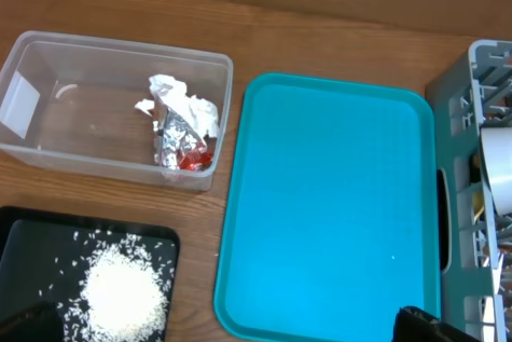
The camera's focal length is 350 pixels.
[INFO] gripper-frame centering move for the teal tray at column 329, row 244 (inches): 5.7 right, 8.4 down
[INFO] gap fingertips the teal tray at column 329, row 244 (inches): 17.2
